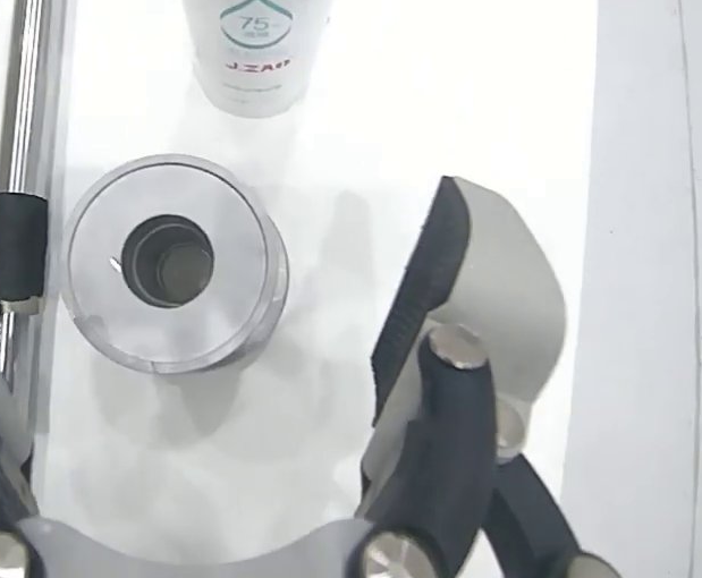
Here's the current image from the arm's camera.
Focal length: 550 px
(1) Pick the farther one: pixel 701,82 or pixel 87,81.
Solution: Pixel 701,82
(2) What's nearer the camera in this picture, pixel 124,486 or pixel 677,190?
Solution: Pixel 124,486
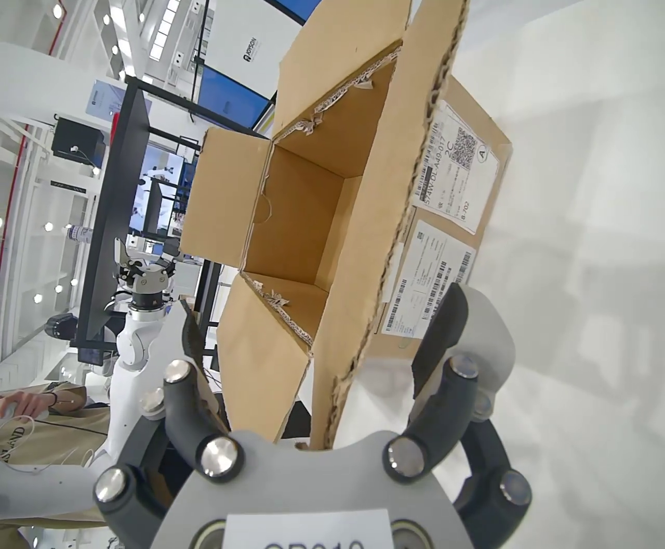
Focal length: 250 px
(3) Pick the farther one: pixel 395,386 or pixel 543,526.
Solution: Pixel 395,386
(4) What's nearer the camera in this picture, pixel 518,230 or pixel 462,72?
Solution: Pixel 518,230
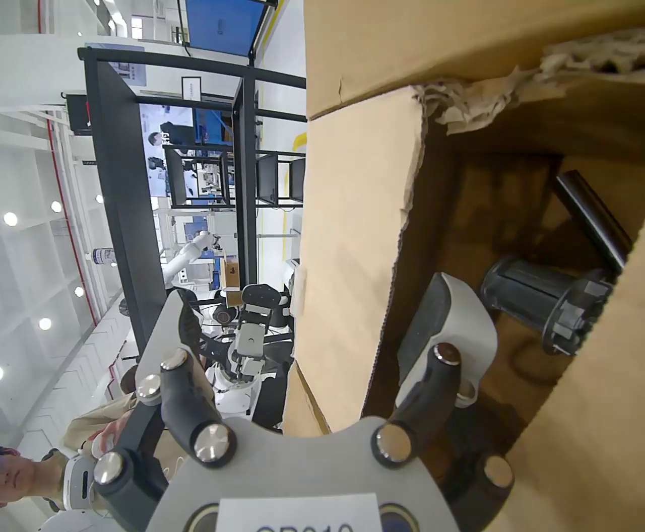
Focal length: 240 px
(5) Pick the farther one: pixel 372,26 or pixel 445,31.
Solution: Pixel 372,26
(6) What's nearer the camera in this picture, pixel 347,12 or pixel 415,58?
Solution: Pixel 415,58
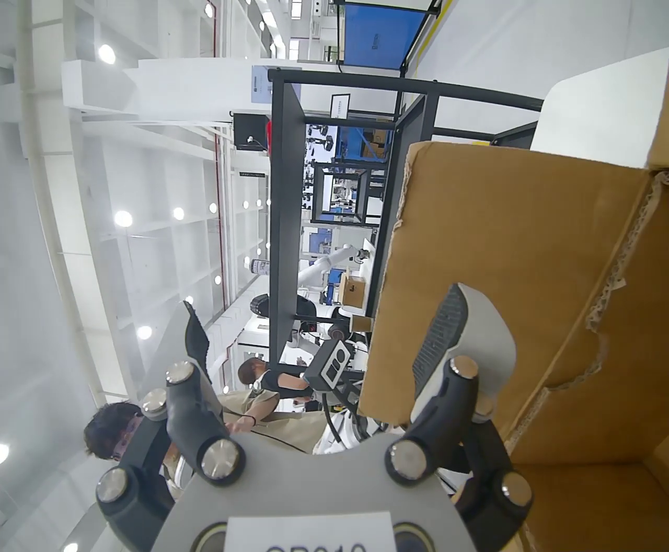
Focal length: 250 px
(7) Pick the farther one: pixel 489,140 or pixel 561,107.
Solution: Pixel 489,140
